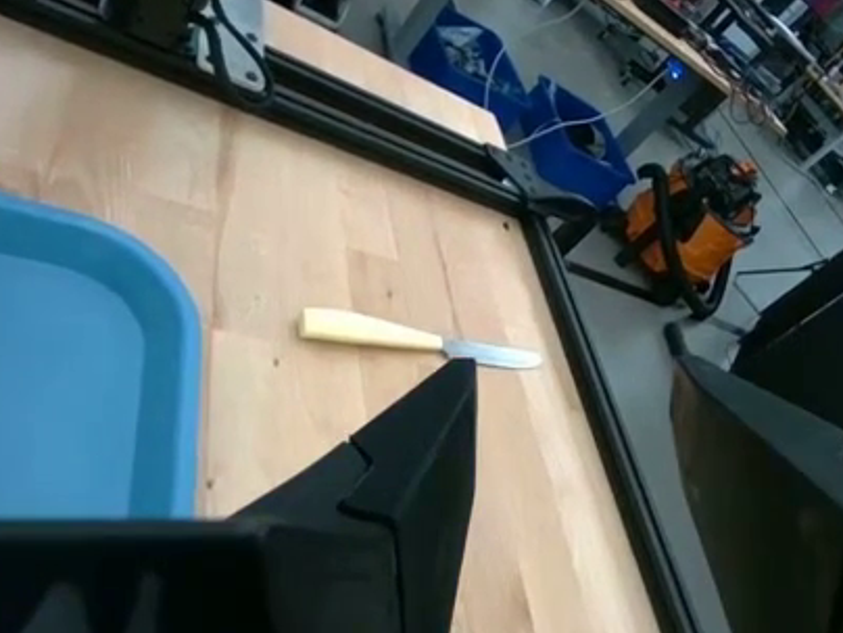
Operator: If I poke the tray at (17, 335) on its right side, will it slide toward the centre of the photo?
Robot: no
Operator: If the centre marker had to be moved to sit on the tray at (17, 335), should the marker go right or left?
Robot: left
